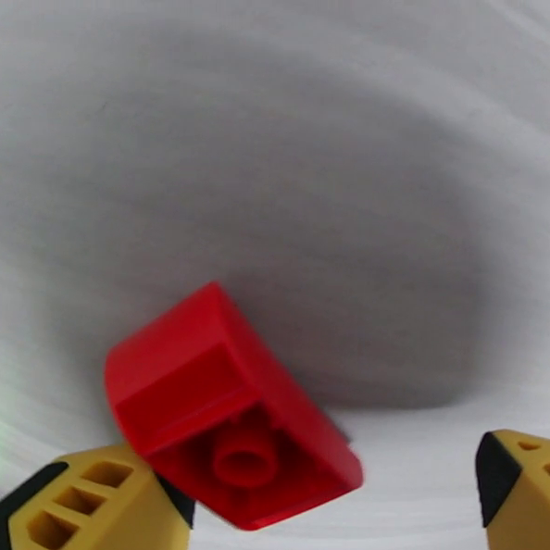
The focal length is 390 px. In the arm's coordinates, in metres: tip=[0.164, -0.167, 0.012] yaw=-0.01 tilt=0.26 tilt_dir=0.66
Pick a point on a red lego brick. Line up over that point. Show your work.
Red lego brick: pixel (206, 406)
Spot straight below the gripper: (334, 466)
Offset right in the picture ≈ -0.026 m
Offset up in the picture ≈ 0.036 m
Picture right, in the arm's axes = (cos(yaw), sin(yaw)) = (cos(-0.01), sin(-0.01)) = (1.000, -0.010)
Picture up, in the arm's axes = (-sin(yaw), cos(yaw)) = (0.010, 1.000)
Move = offset right × picture right + offset up × picture up = -0.026 × (1.000, -0.010) + 0.036 × (0.010, 1.000) = (-0.026, 0.036) m
Goal = tip + move = (0.164, -0.167) + (-0.026, 0.036) = (0.138, -0.131) m
Length of the move = √((-0.026)² + 0.036²) = 0.044 m
Lined up already (within 0.02 m)? 0.044 ≥ 0.02, so no
